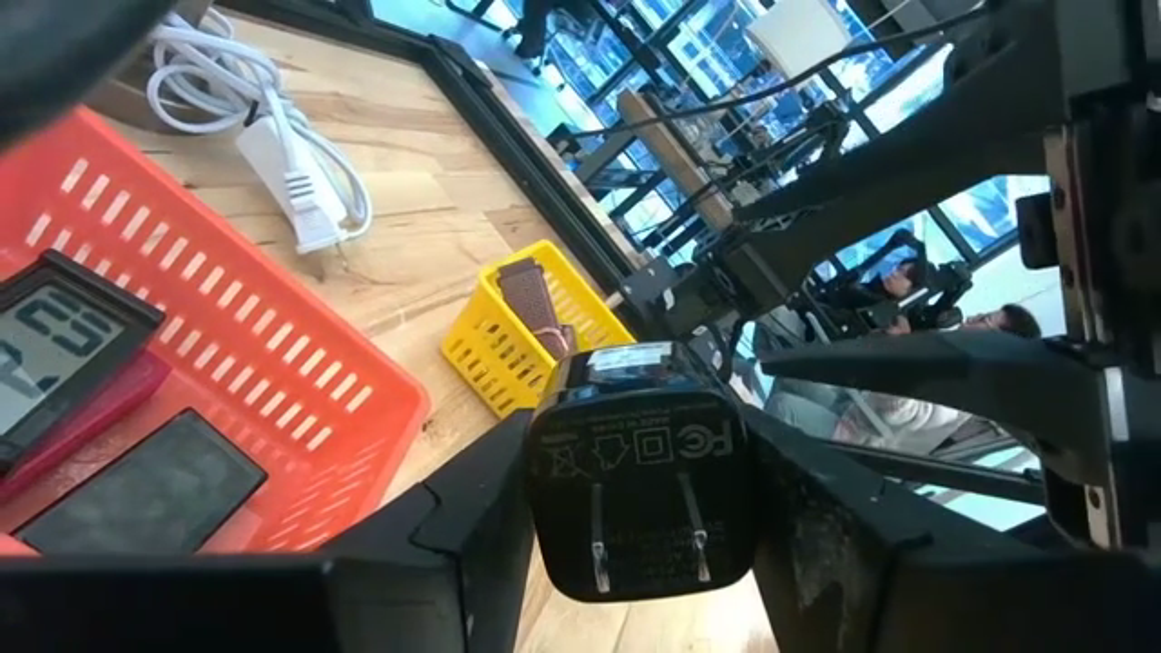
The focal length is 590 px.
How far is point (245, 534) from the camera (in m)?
0.19
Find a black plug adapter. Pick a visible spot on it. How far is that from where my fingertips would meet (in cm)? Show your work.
Where the fingertips would meet: pixel (639, 435), depth ≈ 11.0 cm
Black plug adapter: pixel (634, 488), depth ≈ 8.8 cm
Forward = object depth − fingertip depth = 8.8 − 11.0 = -2.2 cm
Right of the fingertips ≈ -0.3 cm
Down from the fingertips ≈ 0.4 cm
Straight-line distance = √(forward² + right² + down²) = √((-2.2)² + (-0.3)² + 0.4²) = 2.3 cm
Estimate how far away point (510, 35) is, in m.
3.95
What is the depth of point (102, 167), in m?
0.18
